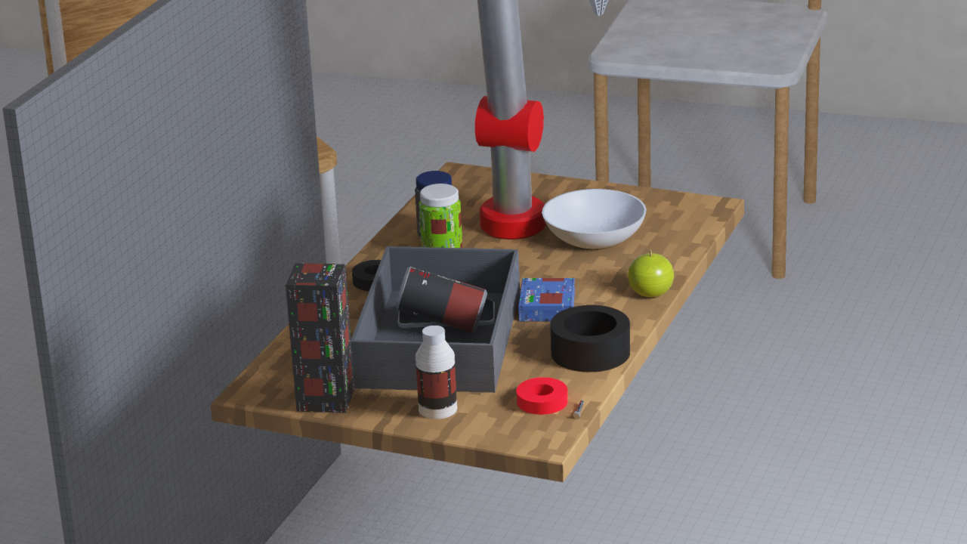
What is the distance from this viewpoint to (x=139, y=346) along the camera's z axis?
3.567 meters

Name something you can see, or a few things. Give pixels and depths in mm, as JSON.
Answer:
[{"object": "can", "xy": [441, 299], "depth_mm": 3365}, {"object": "jar", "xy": [440, 217], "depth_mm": 3585}]

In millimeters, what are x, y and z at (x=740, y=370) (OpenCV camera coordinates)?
(503, 193, 4571)

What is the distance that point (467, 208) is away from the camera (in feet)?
12.472

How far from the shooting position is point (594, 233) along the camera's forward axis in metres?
3.589

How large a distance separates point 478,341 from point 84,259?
58.2 centimetres

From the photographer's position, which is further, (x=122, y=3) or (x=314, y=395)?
(x=122, y=3)

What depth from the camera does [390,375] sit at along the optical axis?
3.268 m

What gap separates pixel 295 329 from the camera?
10.410 feet

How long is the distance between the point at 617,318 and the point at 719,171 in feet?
6.977

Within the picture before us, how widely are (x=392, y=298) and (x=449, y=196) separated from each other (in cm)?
18.7

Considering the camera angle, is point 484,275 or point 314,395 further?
point 484,275

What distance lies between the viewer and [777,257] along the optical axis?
16.053 ft

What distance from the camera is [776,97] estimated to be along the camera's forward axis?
4738 mm

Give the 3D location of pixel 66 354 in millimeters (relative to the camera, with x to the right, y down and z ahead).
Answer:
(-600, 119, 3368)

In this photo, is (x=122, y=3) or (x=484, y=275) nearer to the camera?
(x=484, y=275)

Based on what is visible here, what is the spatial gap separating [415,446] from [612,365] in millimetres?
325

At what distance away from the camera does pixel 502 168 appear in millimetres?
3660
